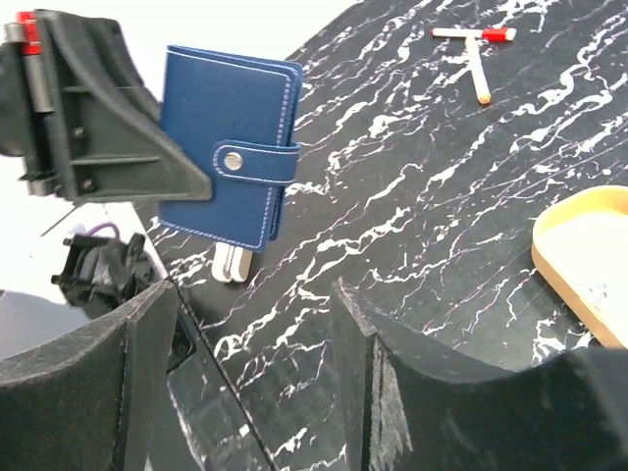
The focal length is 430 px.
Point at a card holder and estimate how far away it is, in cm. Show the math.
Position in the image: (230, 105)
Edges: (216, 240), (239, 56)
Apparent size = √((239 − 216)² + (240 − 56)²) = 185 px
Real size ≈ 10.2 cm
Distance from the camera = focal length × real size / apparent size = 430 × 10.2 / 185 = 23.7 cm
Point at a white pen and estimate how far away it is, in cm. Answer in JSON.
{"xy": [475, 64], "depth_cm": 55.7}
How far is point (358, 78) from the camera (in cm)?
63.9
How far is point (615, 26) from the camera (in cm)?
50.8
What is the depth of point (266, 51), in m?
0.766
